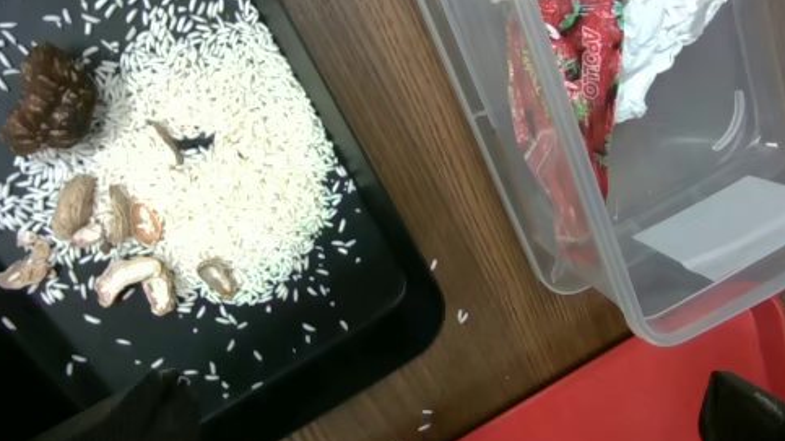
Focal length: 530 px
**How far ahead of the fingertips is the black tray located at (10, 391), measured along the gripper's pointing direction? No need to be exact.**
approx. 0.10 meters

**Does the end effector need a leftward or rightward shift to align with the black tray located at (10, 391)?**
left

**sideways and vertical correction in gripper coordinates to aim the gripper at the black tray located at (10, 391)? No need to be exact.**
left by 0.20 meters and down by 0.10 meters

